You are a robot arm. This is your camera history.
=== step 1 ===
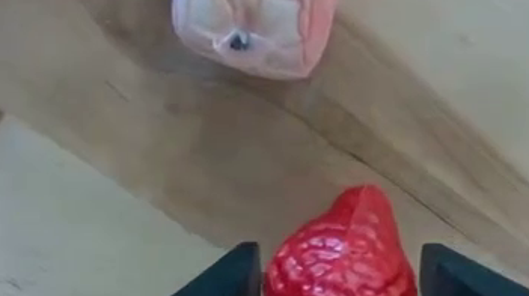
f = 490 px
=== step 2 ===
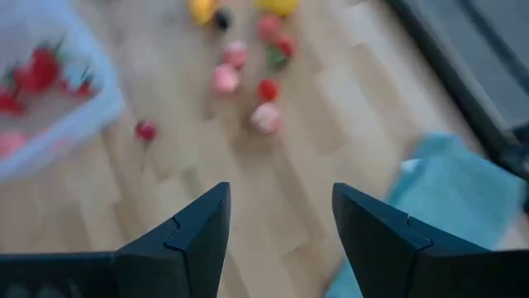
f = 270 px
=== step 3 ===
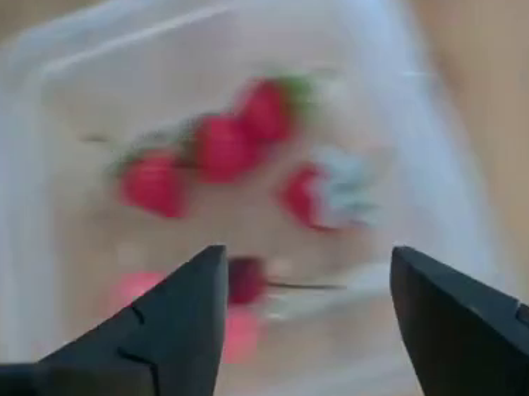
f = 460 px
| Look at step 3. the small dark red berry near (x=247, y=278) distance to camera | 202 millimetres. |
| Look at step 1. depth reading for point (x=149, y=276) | 117 millimetres. |
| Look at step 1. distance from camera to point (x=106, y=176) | 112 millimetres. |
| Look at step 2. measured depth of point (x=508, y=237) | 292 millimetres. |
